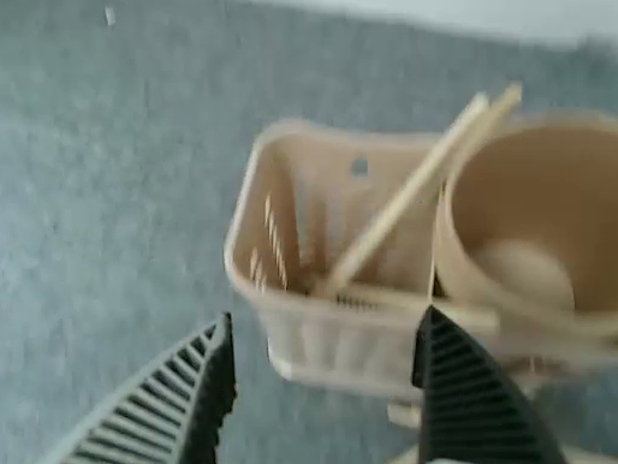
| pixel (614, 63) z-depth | 44.1 centimetres. |
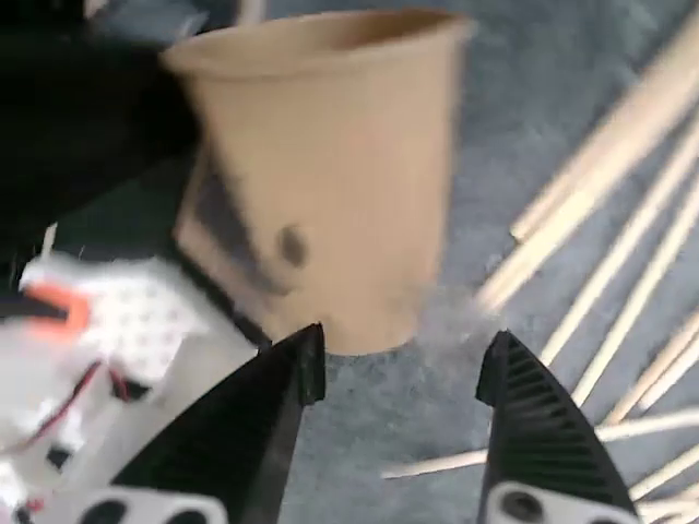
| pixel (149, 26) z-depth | 16.0 centimetres. |
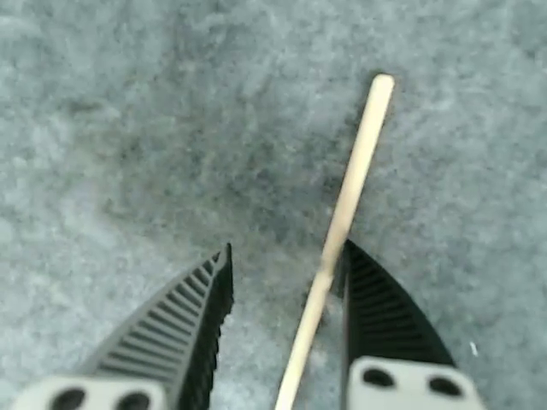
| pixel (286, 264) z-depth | 12.8 centimetres. |
